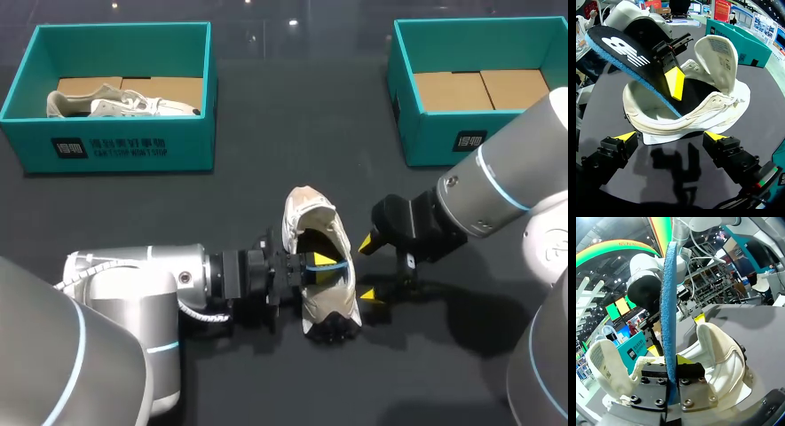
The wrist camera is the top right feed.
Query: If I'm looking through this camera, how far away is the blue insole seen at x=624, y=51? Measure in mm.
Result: 64 mm.
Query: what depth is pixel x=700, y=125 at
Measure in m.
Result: 0.14 m.
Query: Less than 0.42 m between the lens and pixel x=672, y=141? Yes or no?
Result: Yes.
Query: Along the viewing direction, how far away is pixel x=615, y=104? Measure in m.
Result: 0.22 m.
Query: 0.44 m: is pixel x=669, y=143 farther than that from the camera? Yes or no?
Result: No.
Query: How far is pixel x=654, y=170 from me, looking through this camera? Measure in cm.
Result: 15 cm.
